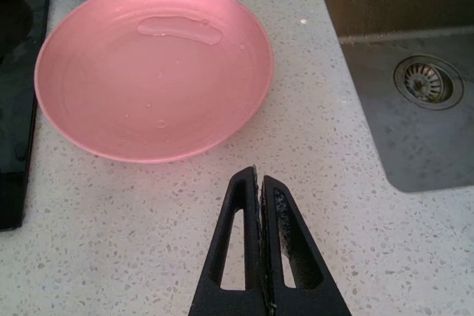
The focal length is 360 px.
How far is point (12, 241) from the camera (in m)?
0.272
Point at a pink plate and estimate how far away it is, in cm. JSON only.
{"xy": [152, 74], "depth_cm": 34.7}
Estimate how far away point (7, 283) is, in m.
0.259
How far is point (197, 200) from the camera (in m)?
0.286
